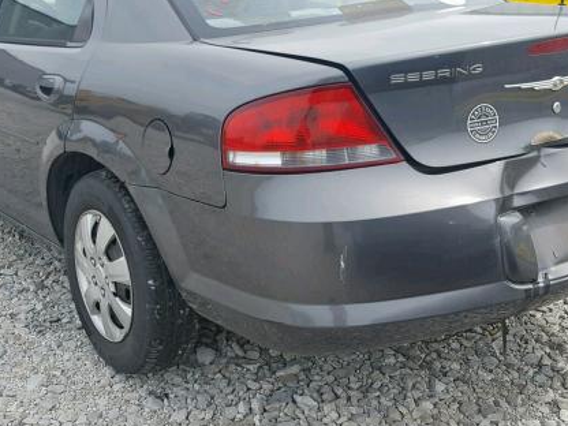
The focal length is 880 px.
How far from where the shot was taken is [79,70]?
3.04 metres

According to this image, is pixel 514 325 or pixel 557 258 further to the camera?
pixel 514 325

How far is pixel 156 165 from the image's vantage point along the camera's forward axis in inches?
104

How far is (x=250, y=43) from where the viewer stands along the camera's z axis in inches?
104

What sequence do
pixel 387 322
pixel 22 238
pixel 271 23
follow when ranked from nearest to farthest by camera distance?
1. pixel 387 322
2. pixel 271 23
3. pixel 22 238

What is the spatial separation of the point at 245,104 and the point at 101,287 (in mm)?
1065

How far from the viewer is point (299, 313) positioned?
2368 mm

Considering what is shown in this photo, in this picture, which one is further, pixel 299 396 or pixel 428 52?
pixel 299 396

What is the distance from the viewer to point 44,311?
3.69 m

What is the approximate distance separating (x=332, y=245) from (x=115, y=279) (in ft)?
3.30

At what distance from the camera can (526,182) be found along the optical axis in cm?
244

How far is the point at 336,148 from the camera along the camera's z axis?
232 centimetres

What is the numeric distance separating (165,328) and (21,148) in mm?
1063

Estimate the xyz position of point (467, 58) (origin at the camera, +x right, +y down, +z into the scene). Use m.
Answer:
(0.50, -0.42, 2.39)

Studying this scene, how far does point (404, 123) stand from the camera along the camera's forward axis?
2345 millimetres

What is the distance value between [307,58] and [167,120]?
48 centimetres

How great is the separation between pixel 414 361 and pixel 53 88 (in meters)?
1.62

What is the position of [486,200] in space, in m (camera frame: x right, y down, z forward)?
(0.54, -0.04, 2.36)

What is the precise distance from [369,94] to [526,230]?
58cm

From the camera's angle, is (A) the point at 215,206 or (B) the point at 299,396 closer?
(A) the point at 215,206

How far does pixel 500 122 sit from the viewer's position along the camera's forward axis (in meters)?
2.44

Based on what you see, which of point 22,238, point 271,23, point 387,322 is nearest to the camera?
point 387,322

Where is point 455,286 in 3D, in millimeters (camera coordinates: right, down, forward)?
(457, 194, 2372)
